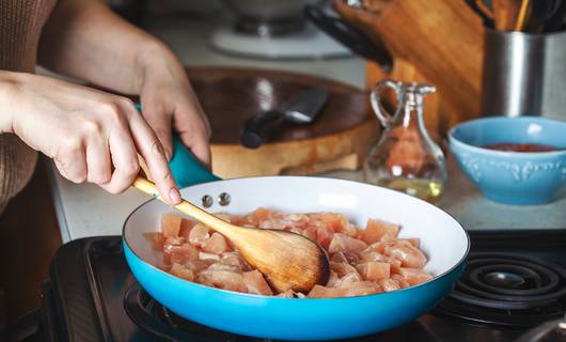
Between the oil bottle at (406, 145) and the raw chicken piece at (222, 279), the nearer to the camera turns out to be the raw chicken piece.
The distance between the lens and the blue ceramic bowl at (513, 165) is 1.42 m.
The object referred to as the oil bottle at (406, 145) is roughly 0.12 m long.
